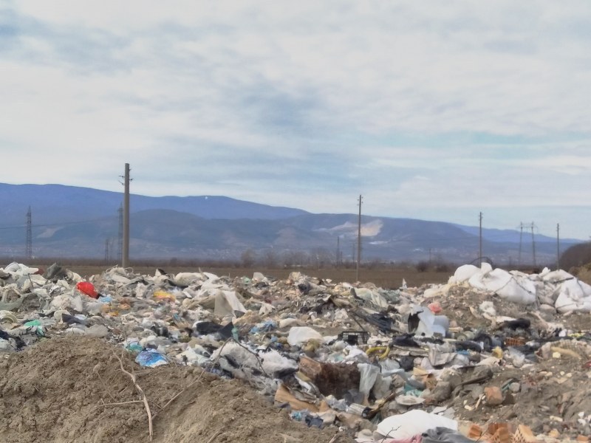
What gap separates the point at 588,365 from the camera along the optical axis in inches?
298

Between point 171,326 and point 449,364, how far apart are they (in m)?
4.54

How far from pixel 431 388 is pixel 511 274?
9102 mm

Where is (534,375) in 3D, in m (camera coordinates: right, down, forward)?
(2.68, 1.73, 7.14)

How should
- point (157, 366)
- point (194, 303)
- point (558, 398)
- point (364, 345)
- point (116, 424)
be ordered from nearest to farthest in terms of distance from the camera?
point (116, 424), point (157, 366), point (558, 398), point (364, 345), point (194, 303)

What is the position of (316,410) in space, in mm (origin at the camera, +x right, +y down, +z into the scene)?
(207, 1864, 6270)

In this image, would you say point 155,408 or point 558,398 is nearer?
point 155,408

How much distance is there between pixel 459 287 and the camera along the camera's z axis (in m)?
15.2

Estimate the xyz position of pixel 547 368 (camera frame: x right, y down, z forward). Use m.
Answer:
(2.97, 1.73, 7.53)

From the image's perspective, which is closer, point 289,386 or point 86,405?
point 86,405

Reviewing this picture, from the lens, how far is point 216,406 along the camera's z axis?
3959 millimetres

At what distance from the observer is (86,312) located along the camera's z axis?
10898 millimetres

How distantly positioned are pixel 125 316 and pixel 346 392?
5252 mm

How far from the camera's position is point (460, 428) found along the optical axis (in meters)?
5.83

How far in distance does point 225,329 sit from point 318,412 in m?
3.95

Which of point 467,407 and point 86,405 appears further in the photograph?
point 467,407

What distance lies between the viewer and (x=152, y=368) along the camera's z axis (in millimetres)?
4879

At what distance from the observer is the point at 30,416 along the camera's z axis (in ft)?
15.1

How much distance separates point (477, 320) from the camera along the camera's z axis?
13.0 m

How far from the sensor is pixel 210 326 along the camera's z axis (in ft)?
33.2

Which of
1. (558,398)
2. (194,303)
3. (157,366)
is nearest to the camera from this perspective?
(157,366)

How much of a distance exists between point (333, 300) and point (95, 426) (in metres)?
8.45

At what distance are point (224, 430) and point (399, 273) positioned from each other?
1480 inches
